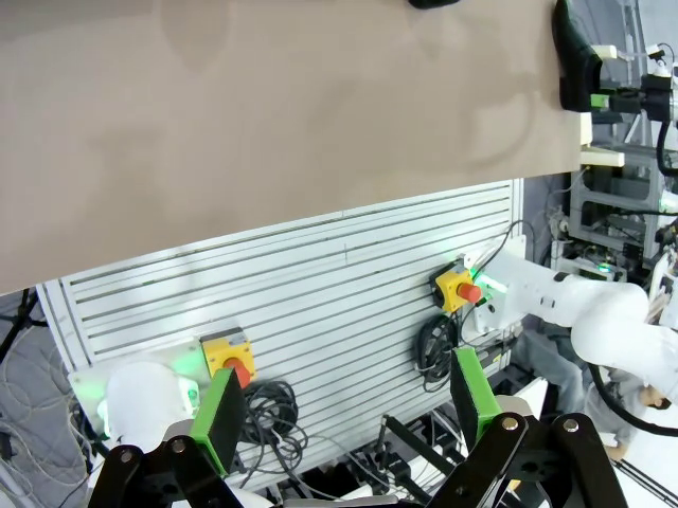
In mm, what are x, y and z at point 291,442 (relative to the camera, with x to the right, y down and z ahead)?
(-106, 378, 730)

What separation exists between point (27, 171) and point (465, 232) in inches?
32.27

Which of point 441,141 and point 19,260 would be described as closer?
point 19,260

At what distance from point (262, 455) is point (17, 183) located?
2.118ft

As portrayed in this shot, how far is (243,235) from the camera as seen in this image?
59.9 centimetres

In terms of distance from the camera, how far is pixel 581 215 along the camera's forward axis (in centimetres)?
224.0

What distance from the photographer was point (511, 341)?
103.7 cm

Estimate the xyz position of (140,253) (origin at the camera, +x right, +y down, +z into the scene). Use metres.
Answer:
(-0.232, -0.008, 0.399)

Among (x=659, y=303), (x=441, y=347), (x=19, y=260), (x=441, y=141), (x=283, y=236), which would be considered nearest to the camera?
(x=19, y=260)

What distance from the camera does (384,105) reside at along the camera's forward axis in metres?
0.50

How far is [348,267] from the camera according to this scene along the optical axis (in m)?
0.71

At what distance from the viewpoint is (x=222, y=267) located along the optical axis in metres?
0.60

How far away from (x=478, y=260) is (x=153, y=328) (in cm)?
71.8

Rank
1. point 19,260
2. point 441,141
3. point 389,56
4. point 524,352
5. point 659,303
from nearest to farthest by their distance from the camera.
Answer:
1. point 19,260
2. point 389,56
3. point 441,141
4. point 659,303
5. point 524,352

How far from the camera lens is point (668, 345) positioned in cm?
49.8

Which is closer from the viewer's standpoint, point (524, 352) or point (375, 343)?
point (375, 343)

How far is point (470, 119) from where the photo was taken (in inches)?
23.19

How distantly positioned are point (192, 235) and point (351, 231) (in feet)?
1.09

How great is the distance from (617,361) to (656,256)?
1.87m

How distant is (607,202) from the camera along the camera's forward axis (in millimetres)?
1981

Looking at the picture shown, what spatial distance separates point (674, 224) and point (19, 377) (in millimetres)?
3403

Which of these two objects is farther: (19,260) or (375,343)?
(375,343)

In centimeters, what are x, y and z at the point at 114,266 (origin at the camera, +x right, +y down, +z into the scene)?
(-34.2, 0.9, 50.8)
